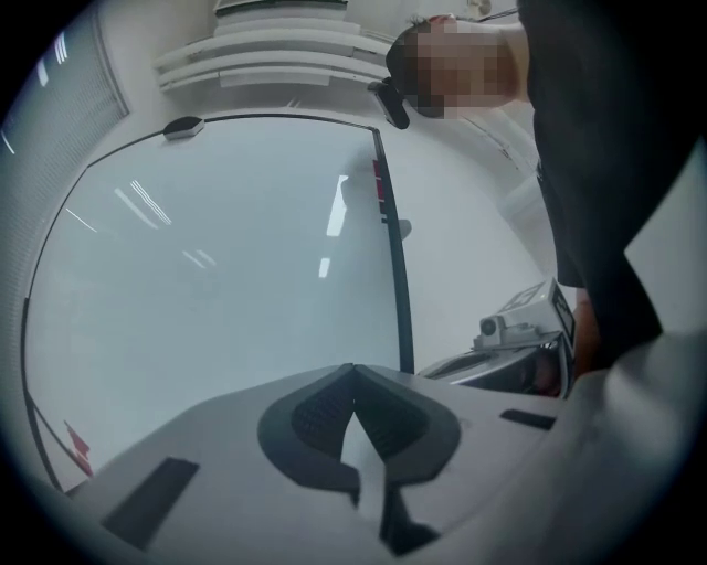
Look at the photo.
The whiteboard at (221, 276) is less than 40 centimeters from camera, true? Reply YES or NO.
YES

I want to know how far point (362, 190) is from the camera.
Looks like 26.1 centimeters.

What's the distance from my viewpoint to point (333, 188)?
That's 24.8 centimeters.

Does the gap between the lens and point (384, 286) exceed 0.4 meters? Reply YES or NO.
NO

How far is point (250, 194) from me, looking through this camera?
The camera is 21.1 centimeters from point (250, 194).

